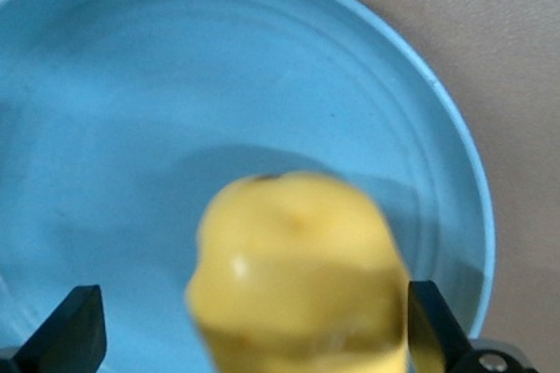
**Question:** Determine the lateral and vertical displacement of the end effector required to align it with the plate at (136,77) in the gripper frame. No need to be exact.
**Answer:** 4 cm to the left; 8 cm up

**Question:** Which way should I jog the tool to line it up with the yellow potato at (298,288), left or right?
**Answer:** right

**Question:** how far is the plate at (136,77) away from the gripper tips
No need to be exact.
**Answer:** 9 cm

